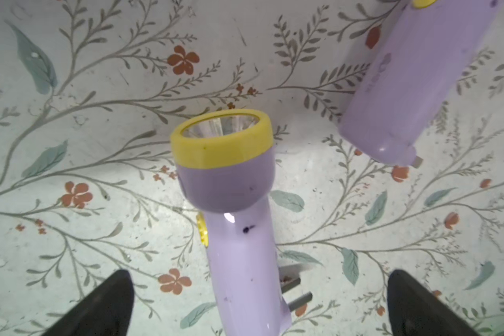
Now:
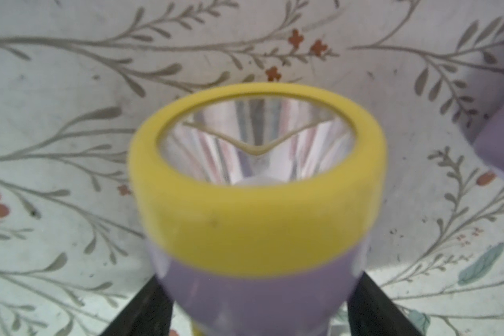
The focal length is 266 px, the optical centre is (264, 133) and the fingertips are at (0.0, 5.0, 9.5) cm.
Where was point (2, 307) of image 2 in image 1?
[80, 267]
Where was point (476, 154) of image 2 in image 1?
[342, 135]
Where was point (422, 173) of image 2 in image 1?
[321, 151]
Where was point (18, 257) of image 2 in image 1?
[94, 228]
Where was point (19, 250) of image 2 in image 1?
[95, 223]
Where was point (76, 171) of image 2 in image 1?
[131, 168]
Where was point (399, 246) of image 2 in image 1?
[321, 199]
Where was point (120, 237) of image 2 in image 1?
[154, 208]
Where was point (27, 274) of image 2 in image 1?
[98, 240]
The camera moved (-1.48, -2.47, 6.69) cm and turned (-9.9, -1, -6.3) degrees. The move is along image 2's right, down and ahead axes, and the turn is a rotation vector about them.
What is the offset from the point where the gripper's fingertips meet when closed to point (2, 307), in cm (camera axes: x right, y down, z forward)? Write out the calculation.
Match in image 1: (80, 267)
Lens distortion: small
Corrected for the turn = (80, 267) rotated by (9.9, 1, 6.3) degrees = (87, 194)
Parallax in y = 194 - 307 = -113 px
Pixels from centre = 194 - 133 = 61 px
Depth = (focal length * move down - pixels from centre * move ahead) / parallax = (266 * (-2.47) - 61 * 6.69) / (-113) = (-657.02 - 408.09) / (-113) = -1065.11 / (-113) = 9.4 cm
Right of the camera ≈ -9.2 cm
Down from the camera ≈ 5.8 cm
Offset = (right, down, depth) - fingertips = (-9.2, 5.8, 9.4) - (0.0, 5.0, 9.5) = (-9.2, 0.8, -0.1) cm
Between the fingers? no
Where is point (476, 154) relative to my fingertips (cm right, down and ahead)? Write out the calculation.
Match in image 1: (342, 135)
Lens distortion: small
Corrected for the turn = (342, 135) rotated by (9.9, 1, 6.3) degrees = (350, 98)
Parallax in x = 350 - 476 = -126 px
Pixels from centre = 350 - 264 = 86 px
Depth = (focal length * move right - pixels from centre * move ahead) / parallax = (266 * (-1.48) - 86 * 6.69) / (-126) = (-393.68 - 575.34) / (-126) = -969.02 / (-126) = 7.7 cm
Right of the camera = (x - centre x) * depth / focal length = (476 - 264) * 7.7 / 266 = 6.1 cm
Down from the camera = (y - centre y) * depth / focal length = (154 - 133) * 7.7 / 266 = 0.6 cm
Offset = (right, down, depth) - fingertips = (6.1, 0.6, 7.7) - (0.0, 5.0, 9.5) = (6.1, -4.4, -1.8) cm
Between the fingers? no
